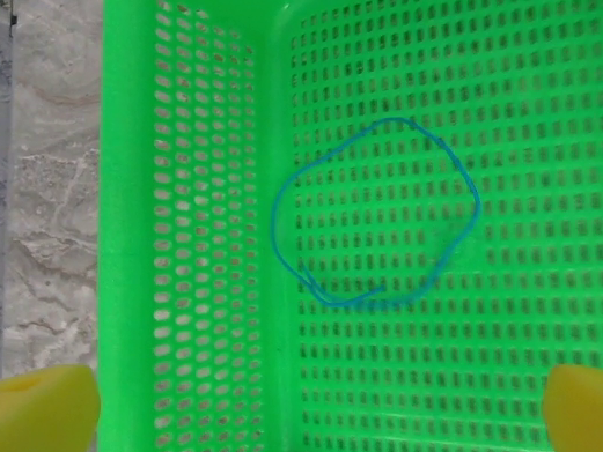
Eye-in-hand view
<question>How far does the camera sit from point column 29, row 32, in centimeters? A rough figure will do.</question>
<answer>Around 36 cm.</answer>
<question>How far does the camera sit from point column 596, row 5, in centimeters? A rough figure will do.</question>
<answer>Around 21 cm.</answer>
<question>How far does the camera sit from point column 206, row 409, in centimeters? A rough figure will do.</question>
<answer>Around 21 cm.</answer>
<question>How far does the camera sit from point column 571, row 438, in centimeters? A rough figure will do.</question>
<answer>Around 8 cm.</answer>
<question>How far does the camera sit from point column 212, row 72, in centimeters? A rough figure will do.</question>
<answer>Around 23 cm.</answer>
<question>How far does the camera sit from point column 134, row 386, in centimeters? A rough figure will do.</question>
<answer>Around 18 cm.</answer>
